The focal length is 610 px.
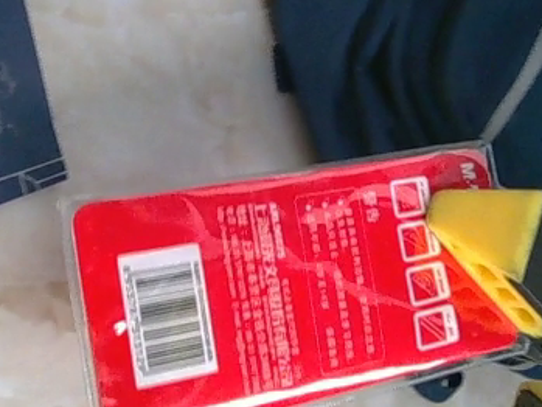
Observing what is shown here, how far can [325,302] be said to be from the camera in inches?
8.45

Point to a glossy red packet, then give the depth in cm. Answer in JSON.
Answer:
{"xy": [277, 313], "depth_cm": 20.7}

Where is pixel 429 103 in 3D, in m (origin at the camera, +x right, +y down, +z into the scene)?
(0.086, -0.055, 0.342)

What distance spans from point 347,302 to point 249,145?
127mm

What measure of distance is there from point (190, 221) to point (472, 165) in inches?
4.64

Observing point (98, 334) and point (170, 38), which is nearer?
point (98, 334)

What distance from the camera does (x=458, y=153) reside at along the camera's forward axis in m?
0.245

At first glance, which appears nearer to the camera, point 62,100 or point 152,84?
point 62,100

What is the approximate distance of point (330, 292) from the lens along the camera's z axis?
21.6cm

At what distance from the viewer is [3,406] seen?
0.705 feet

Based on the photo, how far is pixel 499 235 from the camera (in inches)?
8.78

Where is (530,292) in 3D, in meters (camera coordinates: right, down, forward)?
(0.089, 0.031, 0.219)

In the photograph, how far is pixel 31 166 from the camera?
219 mm

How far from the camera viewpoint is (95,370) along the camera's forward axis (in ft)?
0.600

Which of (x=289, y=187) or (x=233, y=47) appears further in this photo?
(x=233, y=47)

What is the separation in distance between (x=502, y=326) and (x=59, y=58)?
0.204 metres

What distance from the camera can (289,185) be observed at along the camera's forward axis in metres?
0.214

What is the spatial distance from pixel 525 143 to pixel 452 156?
16.5cm
